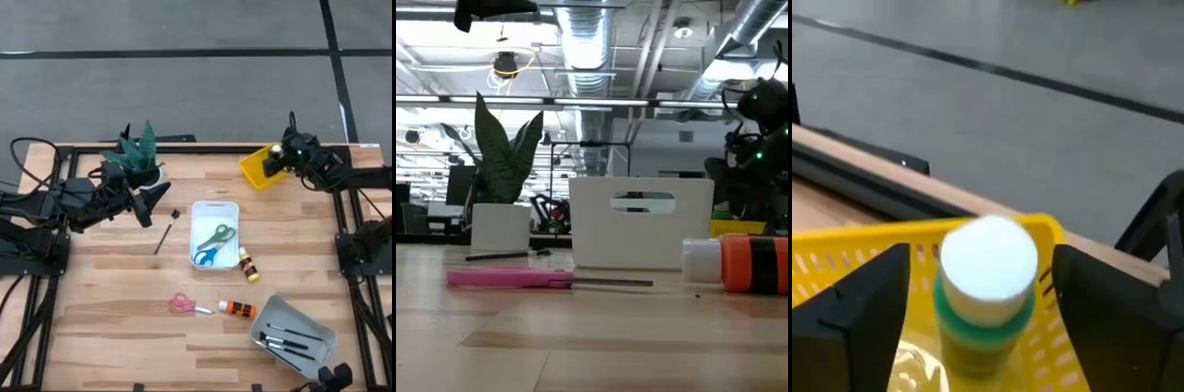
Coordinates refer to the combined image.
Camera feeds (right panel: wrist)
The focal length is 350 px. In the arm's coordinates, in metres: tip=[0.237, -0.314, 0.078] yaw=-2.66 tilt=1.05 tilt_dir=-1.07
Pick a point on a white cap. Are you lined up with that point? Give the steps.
White cap: pixel (984, 285)
Spot straight below the gripper: (983, 258)
Offset right in the picture ≈ -0.001 m
Offset up in the picture ≈ -0.014 m
Picture right, in the arm's axes = (cos(yaw), sin(yaw)) = (cos(-2.66), sin(-2.66)) = (-0.886, -0.463)
Picture up, in the arm's axes = (-sin(yaw), cos(yaw)) = (0.463, -0.886)
Move = offset right * picture right + offset up * picture up = -0.001 * (-0.886, -0.463) + (-0.014) * (0.463, -0.886) = (-0.006, 0.013) m
New position = tip + move = (0.237, -0.314) + (-0.006, 0.013) = (0.231, -0.301) m
Length of the move = sqrt((-0.006)^2 + 0.013^2) = 0.014 m
Lined up (within 0.02 m)? 0.014 < 0.02, so yes
